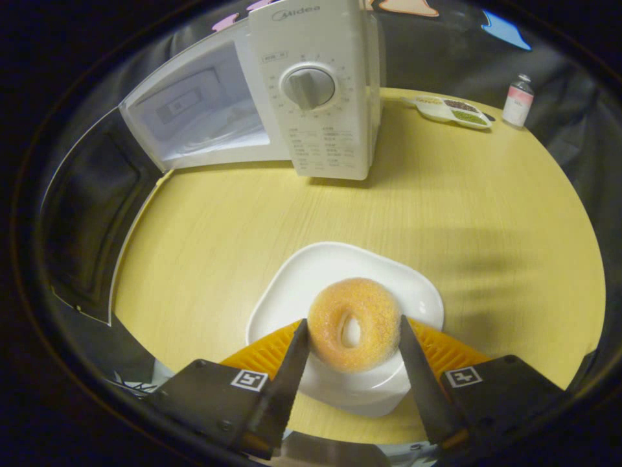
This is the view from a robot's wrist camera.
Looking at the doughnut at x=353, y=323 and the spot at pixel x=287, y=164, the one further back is the spot at pixel x=287, y=164.
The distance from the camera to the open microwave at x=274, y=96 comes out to 5.5 in.
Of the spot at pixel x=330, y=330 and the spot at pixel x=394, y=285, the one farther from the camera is the spot at pixel x=394, y=285.
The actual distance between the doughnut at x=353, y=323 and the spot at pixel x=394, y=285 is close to 1.9 in.
